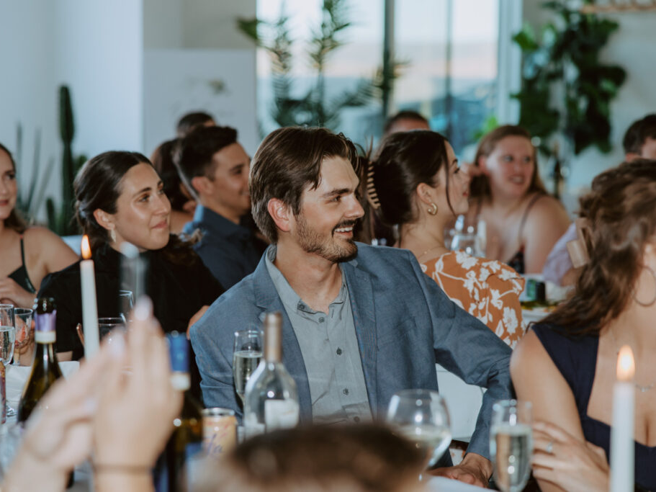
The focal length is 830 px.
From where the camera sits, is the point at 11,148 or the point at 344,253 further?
the point at 11,148

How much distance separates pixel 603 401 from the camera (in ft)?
5.77

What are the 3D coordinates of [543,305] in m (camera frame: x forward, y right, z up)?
(3.72, 0.96, -0.26)

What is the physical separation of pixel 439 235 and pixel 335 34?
5.37 metres

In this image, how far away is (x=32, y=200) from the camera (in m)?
6.48

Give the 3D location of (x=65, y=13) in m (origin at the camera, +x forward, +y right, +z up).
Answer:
(6.81, -2.17, 1.93)

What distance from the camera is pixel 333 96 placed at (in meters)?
8.73

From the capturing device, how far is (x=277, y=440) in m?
0.68

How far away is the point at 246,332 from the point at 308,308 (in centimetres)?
52

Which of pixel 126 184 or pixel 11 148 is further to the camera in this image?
pixel 11 148

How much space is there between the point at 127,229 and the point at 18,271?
0.86 m

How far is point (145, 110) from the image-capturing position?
20.6ft

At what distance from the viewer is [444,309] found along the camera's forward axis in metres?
2.28

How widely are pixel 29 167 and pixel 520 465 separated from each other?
6.05m

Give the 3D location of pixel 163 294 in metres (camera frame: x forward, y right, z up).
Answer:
(3.17, -0.63, -0.19)

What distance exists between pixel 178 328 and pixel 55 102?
434 centimetres

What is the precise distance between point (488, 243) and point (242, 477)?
460cm

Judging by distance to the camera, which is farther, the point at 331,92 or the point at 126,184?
the point at 331,92

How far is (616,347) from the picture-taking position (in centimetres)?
178

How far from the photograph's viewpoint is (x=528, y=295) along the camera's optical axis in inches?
152

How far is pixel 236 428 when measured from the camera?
143 centimetres

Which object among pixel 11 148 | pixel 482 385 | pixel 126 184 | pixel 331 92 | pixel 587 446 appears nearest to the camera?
pixel 587 446

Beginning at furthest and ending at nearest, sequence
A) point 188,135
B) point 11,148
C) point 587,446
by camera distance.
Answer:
point 11,148 > point 188,135 > point 587,446
